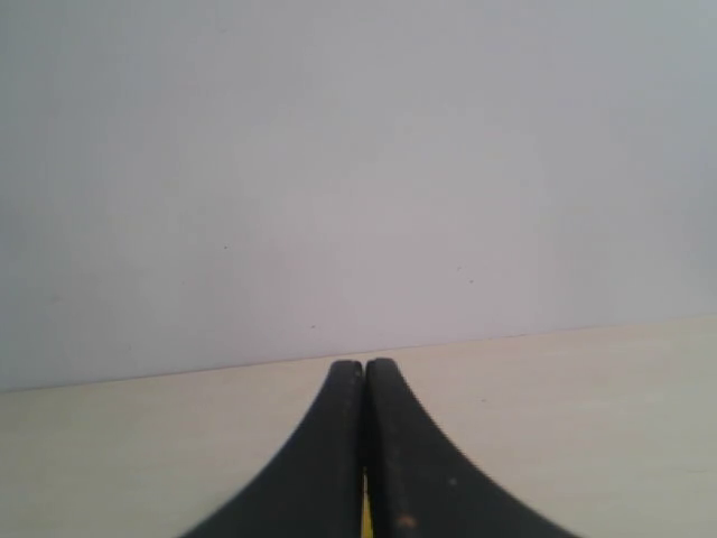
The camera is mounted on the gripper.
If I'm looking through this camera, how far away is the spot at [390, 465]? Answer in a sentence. In this image, the depth of the spot at [390, 465] is roughly 0.077 m.
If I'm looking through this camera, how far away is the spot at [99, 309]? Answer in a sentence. In this image, the depth of the spot at [99, 309] is roughly 0.676 m.
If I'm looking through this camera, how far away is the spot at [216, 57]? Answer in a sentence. In this image, the depth of the spot at [216, 57] is roughly 0.619 m.
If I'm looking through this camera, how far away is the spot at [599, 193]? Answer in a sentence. In this image, the depth of the spot at [599, 193] is roughly 0.664 m.
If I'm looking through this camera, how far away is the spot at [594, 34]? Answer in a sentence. In this image, the depth of the spot at [594, 34] is roughly 0.624 m.
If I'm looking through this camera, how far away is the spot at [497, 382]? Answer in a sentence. In this image, the depth of the spot at [497, 382] is roughly 0.587 m.
